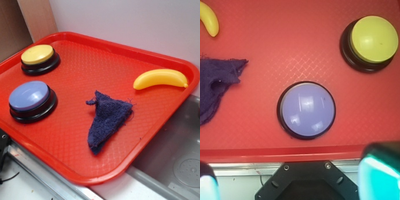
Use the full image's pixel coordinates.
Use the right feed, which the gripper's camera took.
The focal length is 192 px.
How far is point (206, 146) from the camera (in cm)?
28.6
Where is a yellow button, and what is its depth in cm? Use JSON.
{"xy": [373, 39], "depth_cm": 26.9}
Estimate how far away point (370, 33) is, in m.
0.27
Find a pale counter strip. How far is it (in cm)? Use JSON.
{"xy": [237, 166], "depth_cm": 28.8}
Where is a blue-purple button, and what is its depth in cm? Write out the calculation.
Location: (306, 109)
Edge pixels: (276, 110), (335, 110)
Span in pixels = 335 - 276 = 59 px
True span ~ 8.3 cm
Depth = focal length * true span / span in pixels = 192 * 8.3 / 59 = 27.0 cm
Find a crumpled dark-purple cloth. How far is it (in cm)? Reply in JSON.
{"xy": [210, 87], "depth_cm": 28.7}
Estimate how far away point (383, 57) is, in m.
0.27
